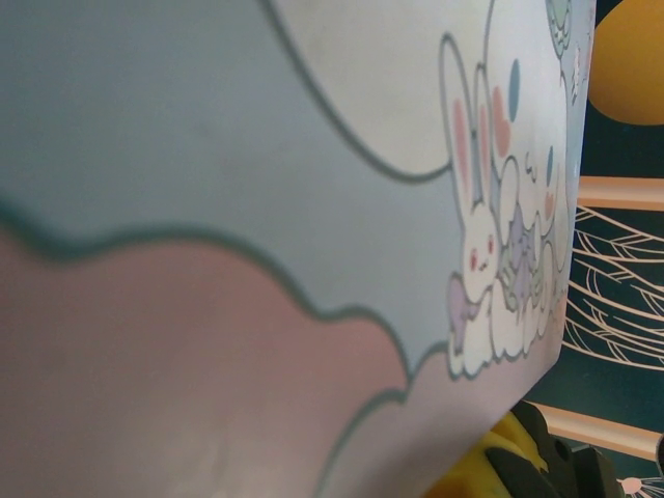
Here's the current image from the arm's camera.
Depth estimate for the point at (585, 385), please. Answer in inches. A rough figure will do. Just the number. 24
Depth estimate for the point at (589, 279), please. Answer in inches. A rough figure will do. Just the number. 23
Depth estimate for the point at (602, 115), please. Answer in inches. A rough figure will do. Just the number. 22
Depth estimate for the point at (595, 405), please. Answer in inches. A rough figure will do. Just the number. 24
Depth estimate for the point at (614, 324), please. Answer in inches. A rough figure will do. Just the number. 23
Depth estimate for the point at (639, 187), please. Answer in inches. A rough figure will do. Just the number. 21
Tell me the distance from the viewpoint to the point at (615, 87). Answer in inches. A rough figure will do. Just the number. 21
